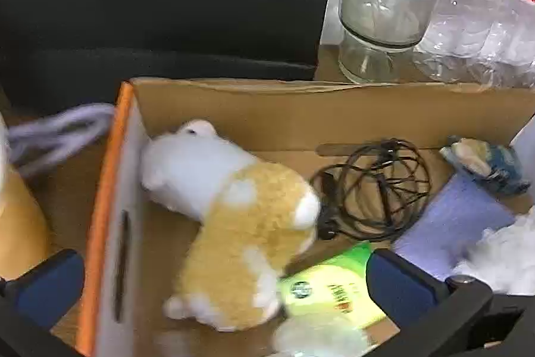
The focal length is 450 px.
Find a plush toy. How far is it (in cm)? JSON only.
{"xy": [256, 211], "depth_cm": 23.7}
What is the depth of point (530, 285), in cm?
22.6
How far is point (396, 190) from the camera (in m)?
0.299
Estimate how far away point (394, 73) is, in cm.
36.5
